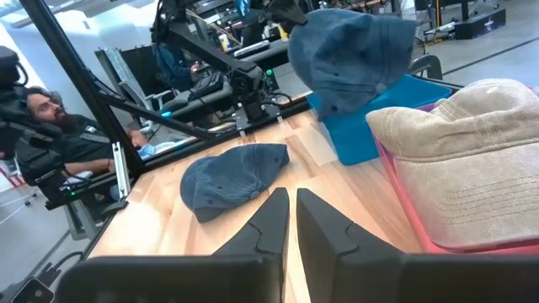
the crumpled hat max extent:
21 centimetres
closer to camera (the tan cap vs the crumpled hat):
the tan cap
